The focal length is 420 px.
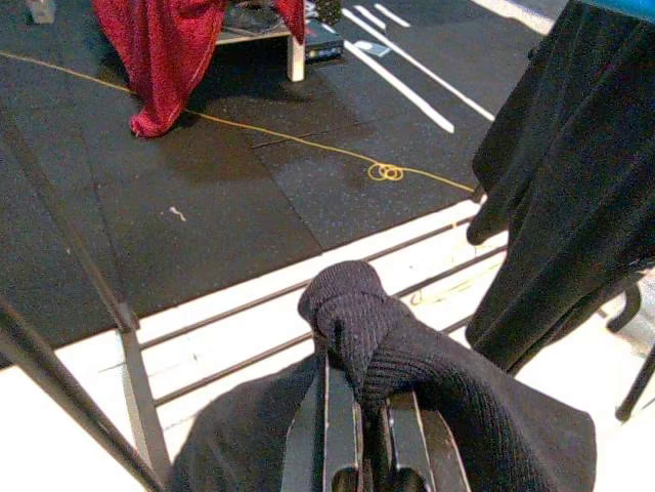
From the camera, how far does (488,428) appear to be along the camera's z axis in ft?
0.257

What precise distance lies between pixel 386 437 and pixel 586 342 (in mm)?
1092

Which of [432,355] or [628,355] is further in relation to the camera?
[628,355]

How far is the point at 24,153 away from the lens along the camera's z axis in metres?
0.478

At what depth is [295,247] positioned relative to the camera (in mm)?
1050

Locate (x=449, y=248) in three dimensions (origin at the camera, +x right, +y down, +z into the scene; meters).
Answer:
(0.324, -0.002, 1.113)

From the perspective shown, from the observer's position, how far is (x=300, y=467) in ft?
0.217

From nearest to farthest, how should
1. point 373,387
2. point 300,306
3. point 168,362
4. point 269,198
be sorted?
point 373,387
point 300,306
point 168,362
point 269,198

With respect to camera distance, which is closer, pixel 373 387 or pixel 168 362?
pixel 373 387

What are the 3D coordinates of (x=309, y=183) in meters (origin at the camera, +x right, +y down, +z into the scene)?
(-0.059, -0.190, 1.201)

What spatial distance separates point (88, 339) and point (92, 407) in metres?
0.602

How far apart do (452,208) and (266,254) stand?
1.867ft

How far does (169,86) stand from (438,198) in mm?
853

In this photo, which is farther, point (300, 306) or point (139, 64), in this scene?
point (139, 64)

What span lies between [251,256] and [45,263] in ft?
1.517

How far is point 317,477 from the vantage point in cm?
6.5

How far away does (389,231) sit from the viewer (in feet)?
3.706

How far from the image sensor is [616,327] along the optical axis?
39.45 inches

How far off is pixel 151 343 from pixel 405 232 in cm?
69.6

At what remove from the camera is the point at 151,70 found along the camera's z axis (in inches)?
45.43

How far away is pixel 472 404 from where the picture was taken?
78 millimetres

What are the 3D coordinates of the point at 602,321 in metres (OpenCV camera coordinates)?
(0.681, 0.178, 1.021)

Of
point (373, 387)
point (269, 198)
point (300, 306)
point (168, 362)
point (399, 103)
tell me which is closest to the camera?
point (373, 387)
